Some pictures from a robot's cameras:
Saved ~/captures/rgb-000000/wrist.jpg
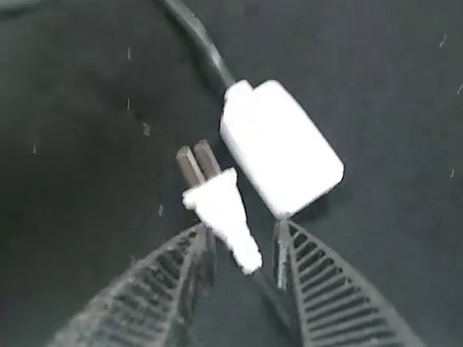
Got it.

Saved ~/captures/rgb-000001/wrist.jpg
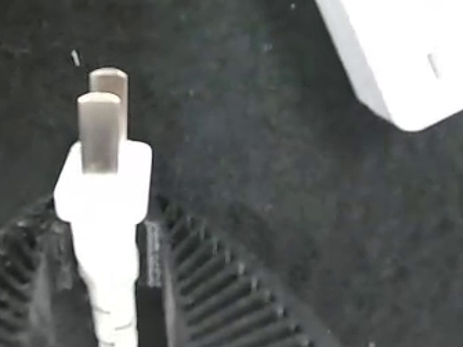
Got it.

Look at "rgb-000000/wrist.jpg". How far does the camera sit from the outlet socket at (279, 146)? Looking through the camera, the outlet socket at (279, 146) is about 16.9 centimeters away.
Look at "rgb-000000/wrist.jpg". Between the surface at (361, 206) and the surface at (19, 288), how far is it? Straight-line distance, the surface at (19, 288) to the surface at (361, 206): 13.4 centimeters.
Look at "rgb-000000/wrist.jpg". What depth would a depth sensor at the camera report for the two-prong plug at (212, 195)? By my estimate, the two-prong plug at (212, 195) is 17.2 centimeters from the camera.
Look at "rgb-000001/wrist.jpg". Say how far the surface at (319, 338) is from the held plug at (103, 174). The held plug at (103, 174) lies at a distance from the surface at (319, 338) of about 4.3 centimeters.
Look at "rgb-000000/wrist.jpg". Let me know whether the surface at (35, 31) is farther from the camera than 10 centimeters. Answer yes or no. Yes
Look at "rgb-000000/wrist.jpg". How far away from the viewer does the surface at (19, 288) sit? The picture puts the surface at (19, 288) at a depth of 16.4 centimeters.
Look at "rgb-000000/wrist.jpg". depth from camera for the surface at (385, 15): The range from the camera to the surface at (385, 15) is 21.2 centimeters.
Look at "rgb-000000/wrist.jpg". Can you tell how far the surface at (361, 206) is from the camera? Looking through the camera, the surface at (361, 206) is about 18.6 centimeters away.
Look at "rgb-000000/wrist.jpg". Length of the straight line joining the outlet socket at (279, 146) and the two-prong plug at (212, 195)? The real-world distance between the outlet socket at (279, 146) and the two-prong plug at (212, 195) is approximately 3.2 centimeters.
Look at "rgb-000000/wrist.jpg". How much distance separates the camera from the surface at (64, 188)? The distance from the camera to the surface at (64, 188) is 17.6 centimeters.
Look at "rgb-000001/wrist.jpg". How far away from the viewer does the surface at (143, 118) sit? The distance from the camera to the surface at (143, 118) is 11.6 centimeters.
